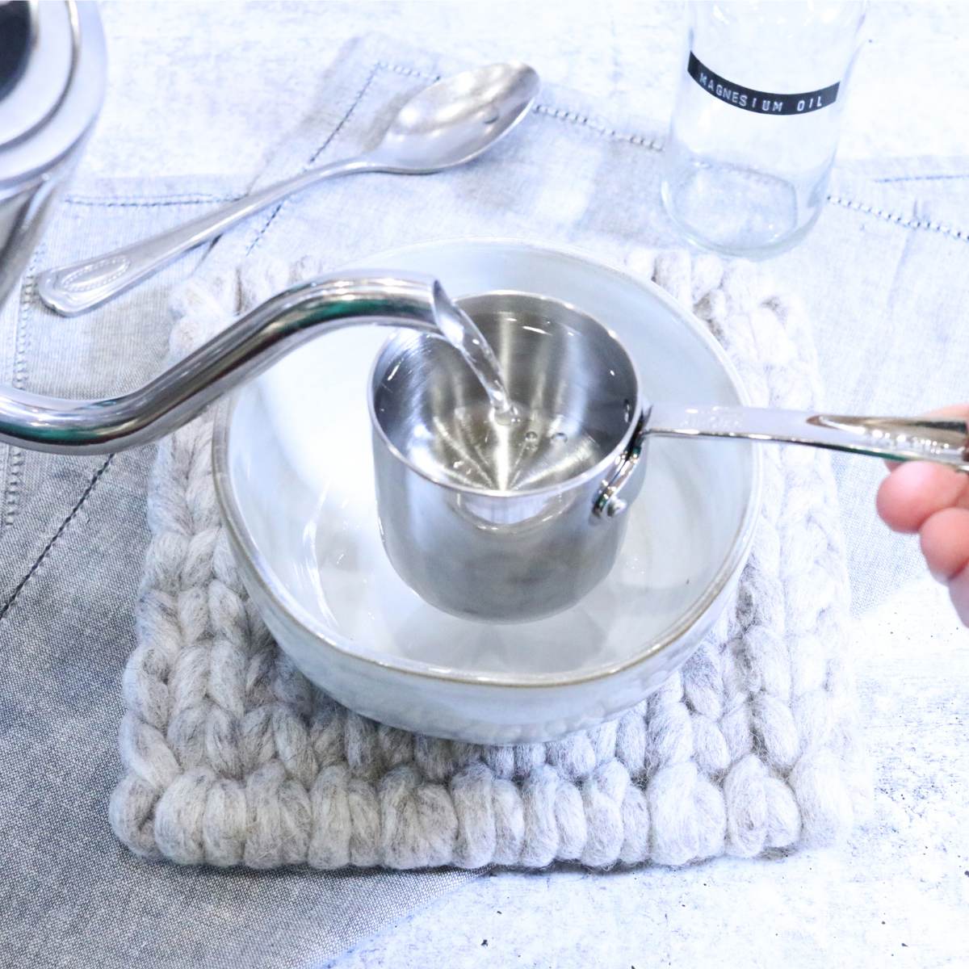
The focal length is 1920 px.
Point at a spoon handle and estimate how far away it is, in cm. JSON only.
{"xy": [168, 246], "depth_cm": 68.3}
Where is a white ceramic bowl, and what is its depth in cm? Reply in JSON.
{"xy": [423, 643], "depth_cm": 56.4}
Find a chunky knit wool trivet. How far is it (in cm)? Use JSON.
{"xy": [465, 798], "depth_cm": 53.5}
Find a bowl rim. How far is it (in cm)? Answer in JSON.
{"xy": [494, 678], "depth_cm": 49.1}
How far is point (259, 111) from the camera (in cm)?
76.4
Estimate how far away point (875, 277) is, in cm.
69.8
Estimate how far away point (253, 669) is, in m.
0.556
